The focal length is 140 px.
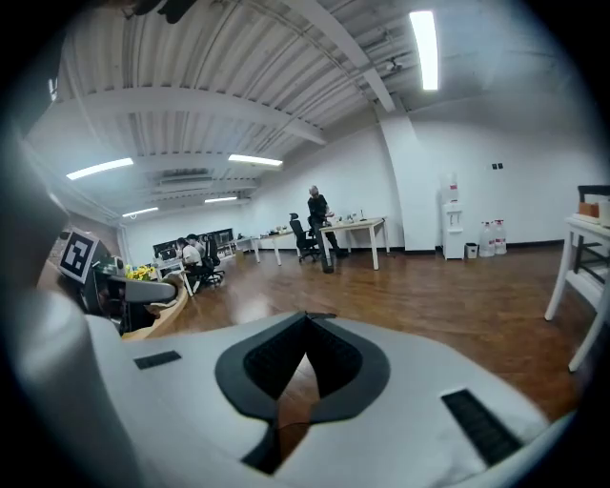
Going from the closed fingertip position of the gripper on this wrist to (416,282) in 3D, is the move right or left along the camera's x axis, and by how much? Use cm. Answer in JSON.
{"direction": "right", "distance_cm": 126.9}

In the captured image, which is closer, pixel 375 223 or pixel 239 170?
pixel 375 223

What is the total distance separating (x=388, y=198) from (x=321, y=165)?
1.706 metres

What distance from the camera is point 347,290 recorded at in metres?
1.649

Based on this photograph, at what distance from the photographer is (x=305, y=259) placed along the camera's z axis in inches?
134.75

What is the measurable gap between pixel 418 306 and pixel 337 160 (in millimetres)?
2998

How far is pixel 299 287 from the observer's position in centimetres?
200.5

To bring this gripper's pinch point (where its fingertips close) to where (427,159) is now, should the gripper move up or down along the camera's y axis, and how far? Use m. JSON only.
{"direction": "up", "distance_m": 1.407}

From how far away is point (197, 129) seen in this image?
1729 mm

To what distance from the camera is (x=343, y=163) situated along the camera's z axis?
2.782m

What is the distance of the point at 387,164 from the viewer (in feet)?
7.295

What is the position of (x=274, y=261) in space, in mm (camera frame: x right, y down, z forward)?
(-808, 504, 3818)

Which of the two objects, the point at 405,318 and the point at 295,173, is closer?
the point at 405,318

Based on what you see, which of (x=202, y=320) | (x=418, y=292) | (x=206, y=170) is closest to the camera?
(x=418, y=292)

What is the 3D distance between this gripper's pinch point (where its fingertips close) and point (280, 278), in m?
2.511

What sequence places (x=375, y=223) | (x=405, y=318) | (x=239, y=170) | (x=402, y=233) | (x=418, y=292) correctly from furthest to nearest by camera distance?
(x=239, y=170), (x=402, y=233), (x=375, y=223), (x=418, y=292), (x=405, y=318)

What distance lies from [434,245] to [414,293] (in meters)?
1.322

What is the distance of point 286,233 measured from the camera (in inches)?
136.57

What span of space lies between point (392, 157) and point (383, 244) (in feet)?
5.319

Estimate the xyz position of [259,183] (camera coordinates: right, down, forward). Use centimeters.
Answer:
(-169.3, -222.8, 505.0)

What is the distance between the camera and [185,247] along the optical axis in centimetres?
227.9

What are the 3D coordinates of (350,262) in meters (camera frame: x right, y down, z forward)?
(0.823, 0.358, 2.545)

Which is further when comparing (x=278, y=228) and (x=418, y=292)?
(x=278, y=228)

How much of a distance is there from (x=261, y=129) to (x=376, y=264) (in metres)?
3.186

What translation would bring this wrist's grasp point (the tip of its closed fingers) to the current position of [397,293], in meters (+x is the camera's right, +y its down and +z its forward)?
(0.971, 0.468, 1.198)

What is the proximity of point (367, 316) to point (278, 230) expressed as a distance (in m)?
2.863

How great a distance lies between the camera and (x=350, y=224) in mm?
2278
